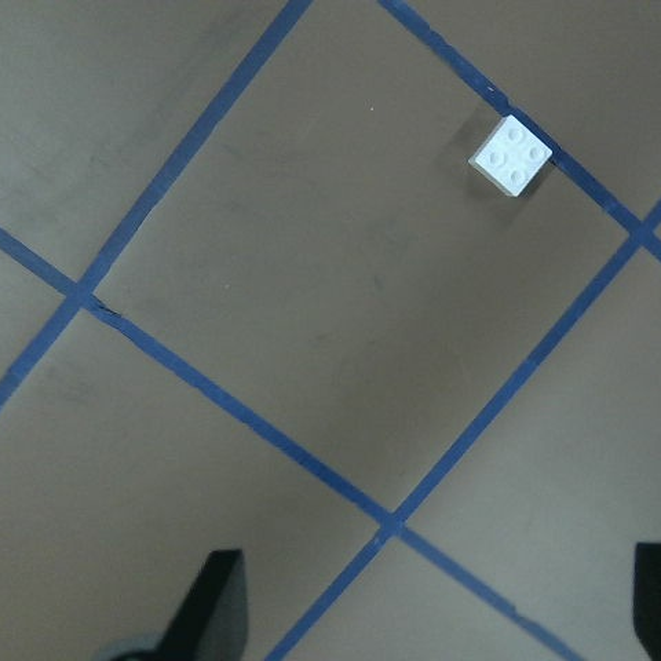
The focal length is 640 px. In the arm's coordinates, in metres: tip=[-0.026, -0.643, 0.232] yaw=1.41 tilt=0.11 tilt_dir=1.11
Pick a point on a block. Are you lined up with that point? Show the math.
Block: at (512, 154)
Spot straight below the gripper: (369, 370)
Error right in the image ~ 0.081 m
Error up in the image ~ 0.126 m
Image right, in the arm's axes = (cos(yaw), sin(yaw)) = (cos(1.41), sin(1.41)) = (0.160, 0.987)
Image up, in the arm's axes = (-sin(yaw), cos(yaw)) = (-0.987, 0.160)
Move = error right * image right + error up * image up = 0.081 * (0.160, 0.987) + 0.126 * (-0.987, 0.160) = (-0.111, 0.100) m
New position = tip + move = (-0.026, -0.643) + (-0.111, 0.100) = (-0.137, -0.543) m
Distance to move = sqrt((-0.111)**2 + 0.100**2) = 0.149 m
Lined up (within 0.02 m)? 0.149 >= 0.02, so no
